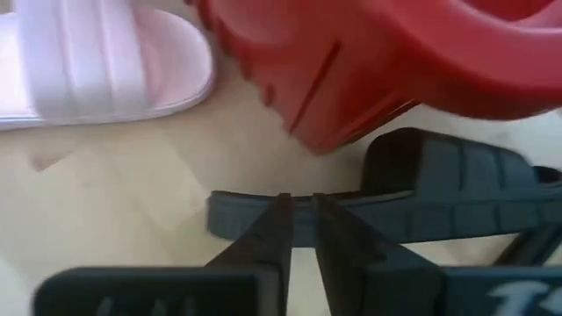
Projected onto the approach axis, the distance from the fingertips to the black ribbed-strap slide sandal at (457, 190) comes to 2.1 inches.
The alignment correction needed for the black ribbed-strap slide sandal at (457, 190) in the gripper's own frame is 3.7 inches to the right and 0.8 inches down.
